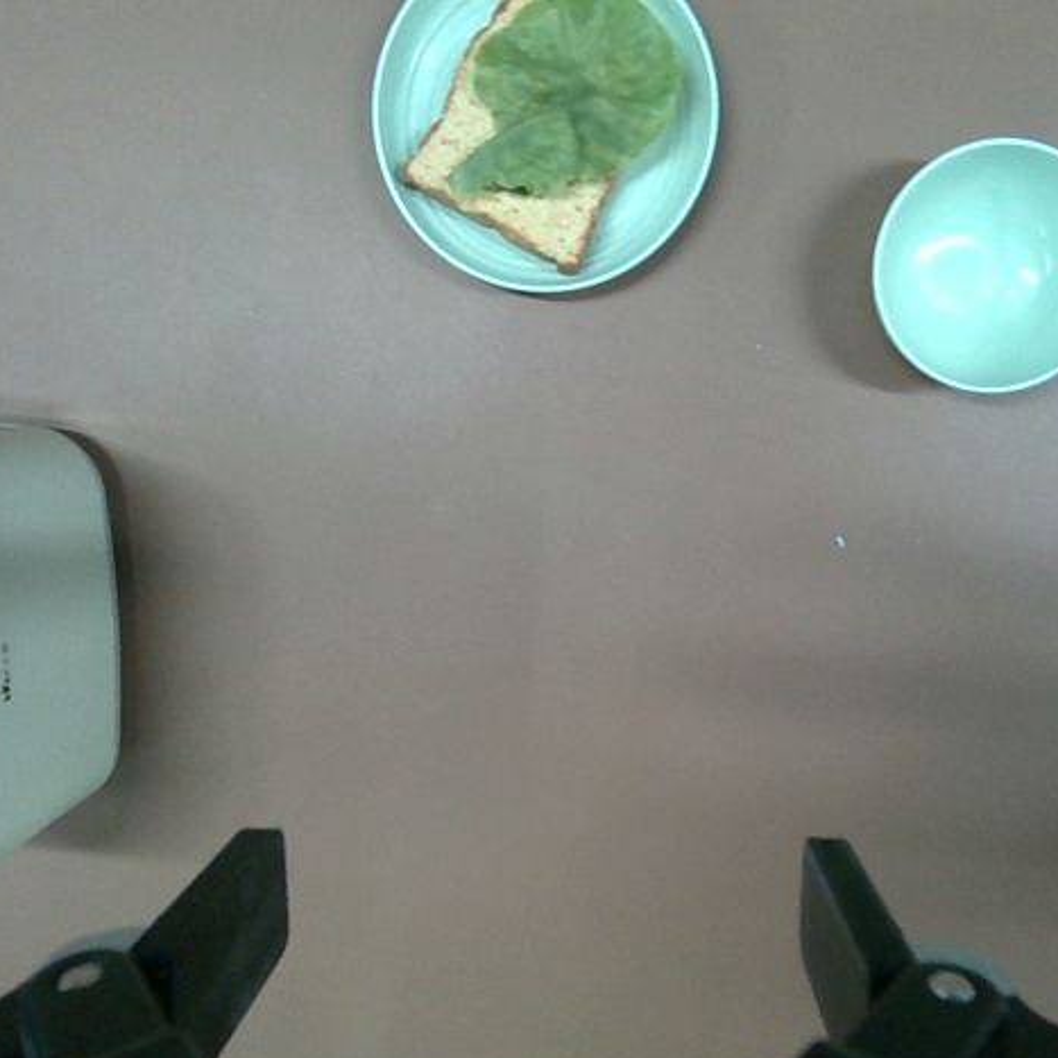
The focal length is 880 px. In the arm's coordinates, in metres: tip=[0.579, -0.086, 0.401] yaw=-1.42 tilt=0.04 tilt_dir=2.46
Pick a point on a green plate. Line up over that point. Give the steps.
Green plate: at (653, 216)
Going straight down, the gripper lands at: (606, 575)
Error right in the picture ≈ 0.033 m
Error up in the picture ≈ 0.218 m
Picture right, in the arm's axes = (cos(yaw), sin(yaw)) = (cos(-1.42), sin(-1.42)) = (0.150, -0.989)
Picture up, in the arm's axes = (-sin(yaw), cos(yaw)) = (0.989, 0.150)
Move = error right * picture right + error up * picture up = 0.033 * (0.150, -0.989) + 0.218 * (0.989, 0.150) = (0.221, 0.000) m
New position = tip + move = (0.579, -0.086) + (0.221, 0.000) = (0.800, -0.086) m
Distance to move = sqrt(0.221^2 + 0.000^2) = 0.221 m
Lined up to begin with (within 0.02 m)? 0.221 >= 0.02, so no
